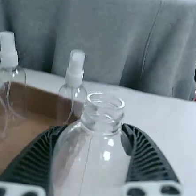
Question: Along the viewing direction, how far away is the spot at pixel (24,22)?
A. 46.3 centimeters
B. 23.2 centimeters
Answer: A

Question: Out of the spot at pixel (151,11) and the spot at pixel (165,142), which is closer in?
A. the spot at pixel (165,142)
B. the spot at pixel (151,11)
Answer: A

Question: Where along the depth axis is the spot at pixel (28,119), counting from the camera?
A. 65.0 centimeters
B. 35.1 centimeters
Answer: B

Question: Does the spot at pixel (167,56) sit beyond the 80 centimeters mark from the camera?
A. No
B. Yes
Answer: A

